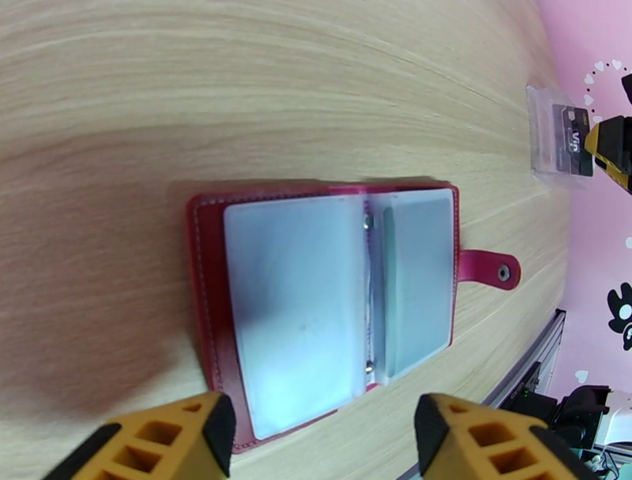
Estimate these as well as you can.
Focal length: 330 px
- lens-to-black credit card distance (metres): 0.28
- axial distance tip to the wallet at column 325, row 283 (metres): 0.05
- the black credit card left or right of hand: right
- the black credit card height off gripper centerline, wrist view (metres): 0.08 up
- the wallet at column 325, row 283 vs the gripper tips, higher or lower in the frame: higher
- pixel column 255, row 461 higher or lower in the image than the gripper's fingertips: lower
